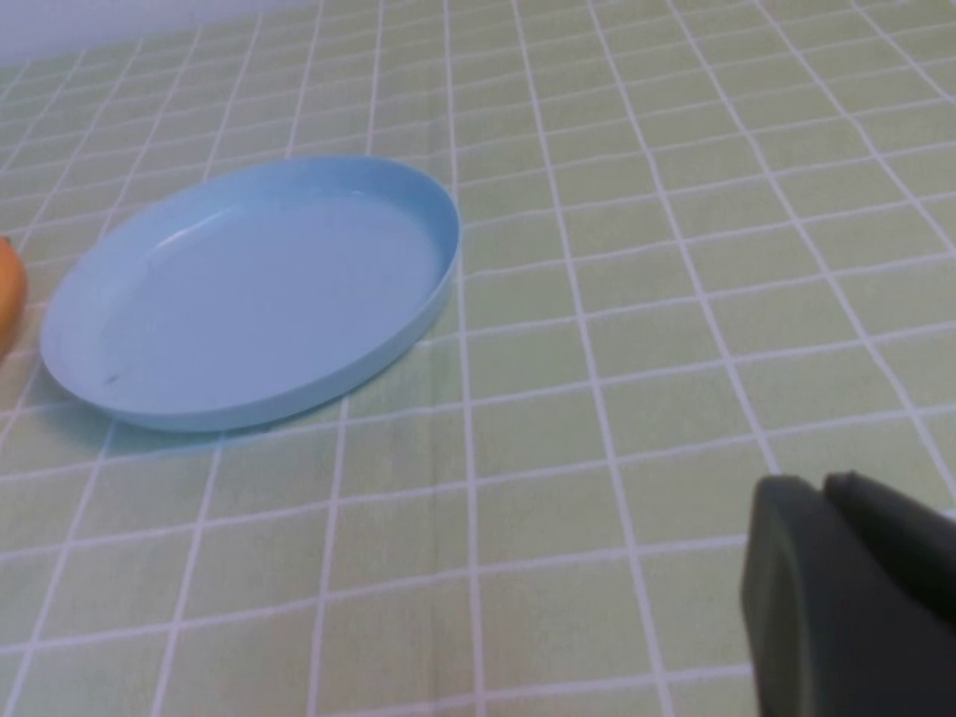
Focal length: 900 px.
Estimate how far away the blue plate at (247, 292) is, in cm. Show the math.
Actual size ≈ 18.0 cm
Edges: (51, 376), (458, 218)
Size in pixels = √((458 − 51)² + (376 − 218)²) = 437 px
Depth = focal length × actual size / size in pixels = 900 × 18.0 / 437 = 37.1 cm
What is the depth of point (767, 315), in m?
0.347
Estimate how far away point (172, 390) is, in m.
0.359
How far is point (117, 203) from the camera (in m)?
0.488
